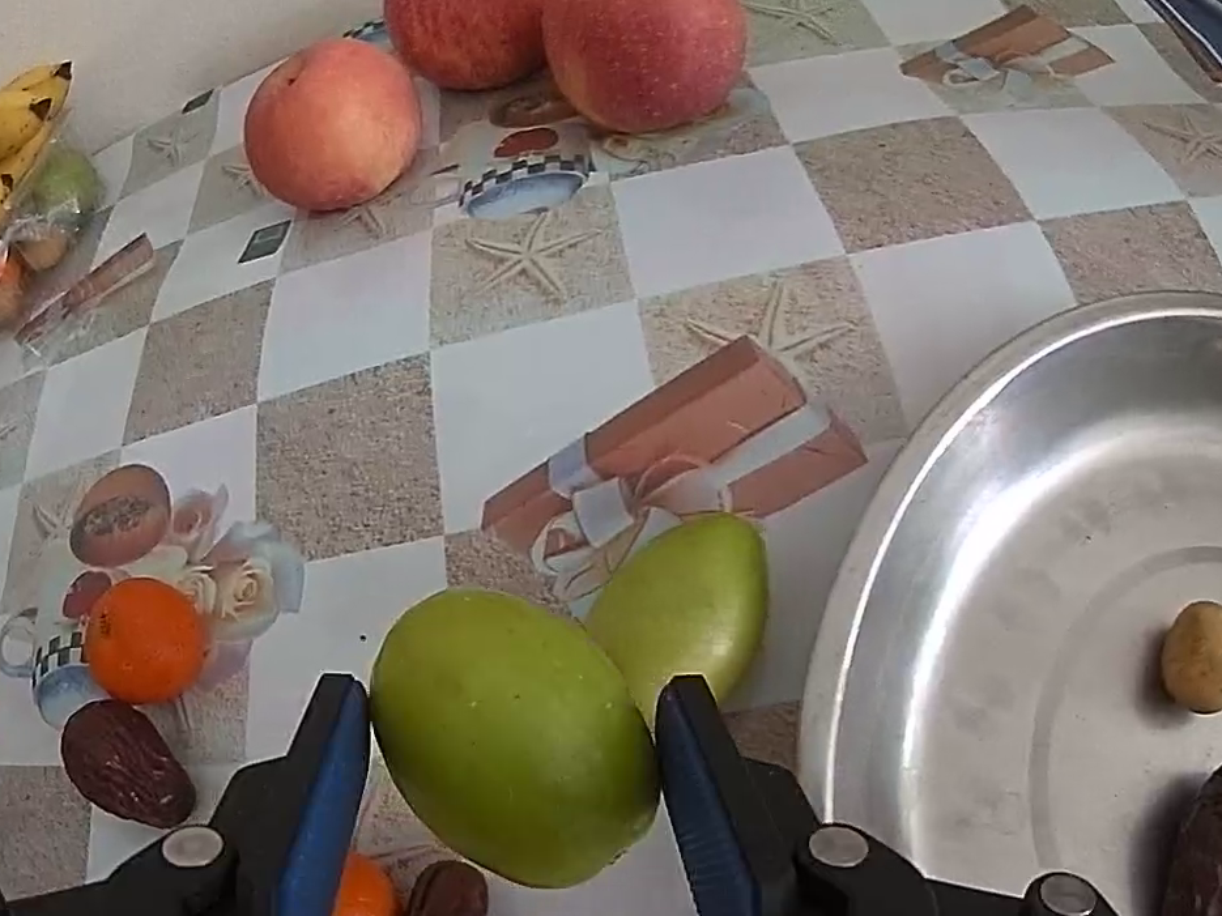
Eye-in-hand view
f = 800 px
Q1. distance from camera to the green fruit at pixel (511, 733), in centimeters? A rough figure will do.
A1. 10

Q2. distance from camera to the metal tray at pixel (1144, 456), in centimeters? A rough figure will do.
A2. 16

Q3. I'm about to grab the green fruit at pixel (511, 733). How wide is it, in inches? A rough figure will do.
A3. 2

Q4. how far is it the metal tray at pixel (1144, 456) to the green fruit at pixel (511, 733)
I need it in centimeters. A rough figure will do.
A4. 18

